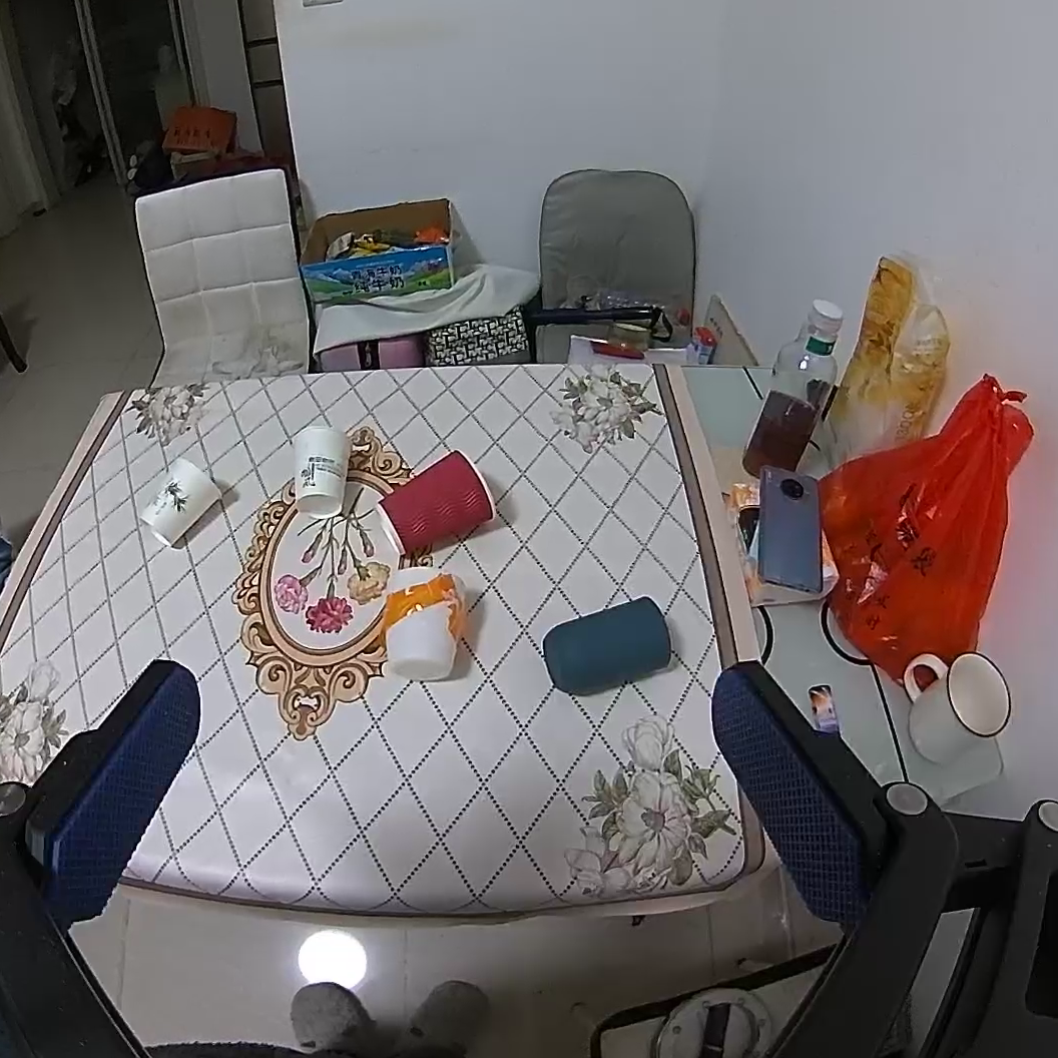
1. Measure longest side of the teal cup.
0.115 m.
2. How far off is the teal cup from whoever took this picture?
0.511 m.
